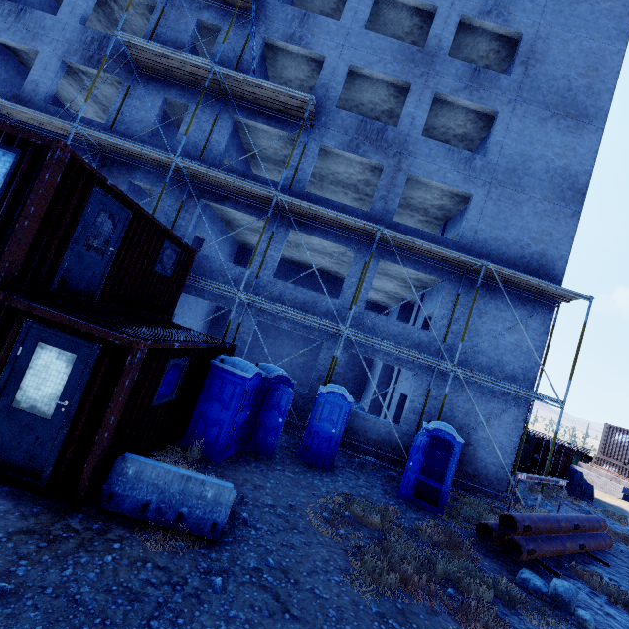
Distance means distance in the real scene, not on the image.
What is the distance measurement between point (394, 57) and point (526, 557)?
18.6 m

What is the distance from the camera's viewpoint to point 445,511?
9.50 meters

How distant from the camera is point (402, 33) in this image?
16564mm

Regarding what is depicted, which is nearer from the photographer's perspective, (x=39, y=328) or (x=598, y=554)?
(x=39, y=328)

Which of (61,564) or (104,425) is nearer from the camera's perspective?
(61,564)

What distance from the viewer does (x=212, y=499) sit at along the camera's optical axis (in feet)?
17.1

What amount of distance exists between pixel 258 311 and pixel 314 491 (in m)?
7.20

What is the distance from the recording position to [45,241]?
5.56 metres

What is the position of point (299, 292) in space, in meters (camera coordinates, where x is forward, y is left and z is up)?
(13.13, 0.61, 0.90)

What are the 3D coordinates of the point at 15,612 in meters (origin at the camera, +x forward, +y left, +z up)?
(3.12, 2.94, -2.93)

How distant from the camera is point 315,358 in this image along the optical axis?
68.2 feet

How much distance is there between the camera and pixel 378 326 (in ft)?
42.6

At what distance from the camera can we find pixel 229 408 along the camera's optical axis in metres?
7.89

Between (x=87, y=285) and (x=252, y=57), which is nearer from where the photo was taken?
(x=87, y=285)

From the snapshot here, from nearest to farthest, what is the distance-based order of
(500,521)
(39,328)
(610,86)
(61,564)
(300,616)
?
(61,564) → (300,616) → (39,328) → (500,521) → (610,86)

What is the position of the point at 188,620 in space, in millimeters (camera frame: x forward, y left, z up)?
(3623, 1439, -3498)

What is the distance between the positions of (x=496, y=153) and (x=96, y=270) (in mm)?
15541

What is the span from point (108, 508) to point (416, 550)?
240 inches

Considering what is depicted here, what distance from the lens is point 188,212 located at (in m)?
13.4

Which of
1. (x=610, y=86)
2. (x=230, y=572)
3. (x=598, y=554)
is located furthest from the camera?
(x=610, y=86)

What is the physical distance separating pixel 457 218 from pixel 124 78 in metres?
16.6

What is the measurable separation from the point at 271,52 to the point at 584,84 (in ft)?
47.2

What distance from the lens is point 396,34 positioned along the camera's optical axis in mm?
16723
